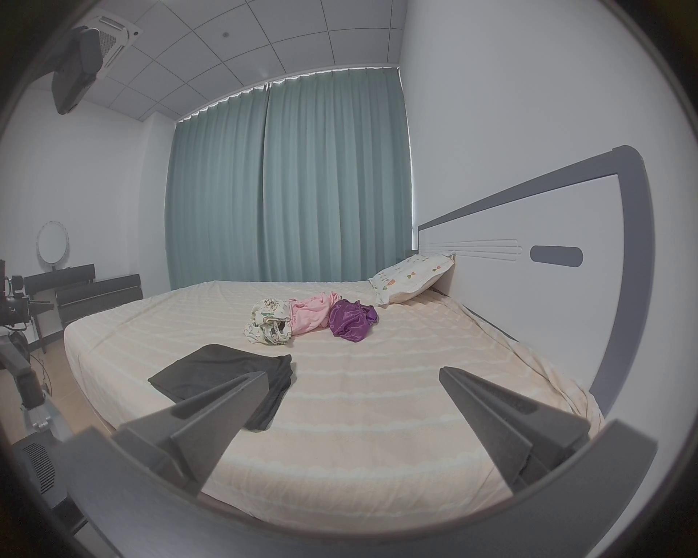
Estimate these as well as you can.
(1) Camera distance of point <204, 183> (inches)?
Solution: 73.9 in.
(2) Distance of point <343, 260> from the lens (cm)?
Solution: 192.9 cm.
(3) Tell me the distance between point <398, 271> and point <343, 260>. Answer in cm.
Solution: 89.8 cm.
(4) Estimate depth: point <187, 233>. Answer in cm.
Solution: 200.8 cm.
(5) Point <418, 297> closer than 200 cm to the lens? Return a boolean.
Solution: True
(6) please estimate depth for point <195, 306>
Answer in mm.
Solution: 877 mm.
